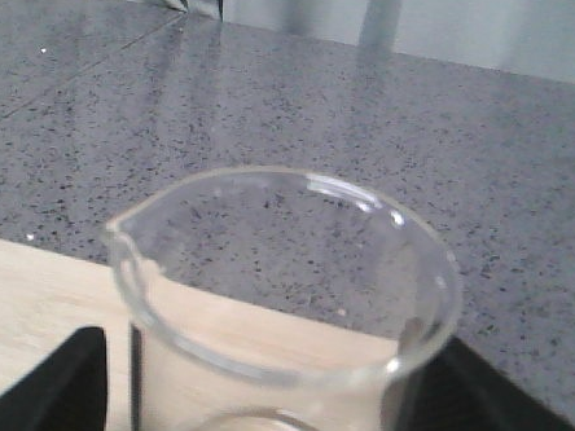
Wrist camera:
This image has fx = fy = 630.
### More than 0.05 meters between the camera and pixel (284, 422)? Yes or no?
yes

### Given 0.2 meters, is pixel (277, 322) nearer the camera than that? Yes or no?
yes

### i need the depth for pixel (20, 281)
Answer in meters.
Close to 0.167 meters.

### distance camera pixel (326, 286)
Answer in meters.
Its depth is about 0.212 meters.

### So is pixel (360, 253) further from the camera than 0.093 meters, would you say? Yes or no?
yes

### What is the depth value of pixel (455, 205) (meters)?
About 0.272 meters from the camera.

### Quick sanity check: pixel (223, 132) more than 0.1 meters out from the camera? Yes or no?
yes

